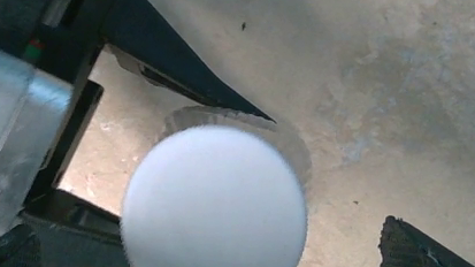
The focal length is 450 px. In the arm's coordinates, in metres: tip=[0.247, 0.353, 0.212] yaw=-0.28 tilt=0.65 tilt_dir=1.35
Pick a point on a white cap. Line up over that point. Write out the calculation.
White cap: pixel (215, 205)
Where the gripper would land: (210, 246)
Error right in the image ≈ 0.001 m
Error up in the image ≈ 0.009 m
Image right, in the arm's axes = (cos(yaw), sin(yaw)) = (cos(-0.28), sin(-0.28)) = (0.961, -0.276)
Image up, in the arm's axes = (-sin(yaw), cos(yaw)) = (0.276, 0.961)
Move = error right * image right + error up * image up = 0.001 * (0.961, -0.276) + 0.009 * (0.276, 0.961) = (0.003, 0.008) m
Goal = tip + move = (0.247, 0.353) + (0.003, 0.008) = (0.250, 0.361) m
Length of the move = sqrt(0.003^2 + 0.008^2) = 0.009 m
Already lined up (within 0.02 m)? 0.009 < 0.02, so yes
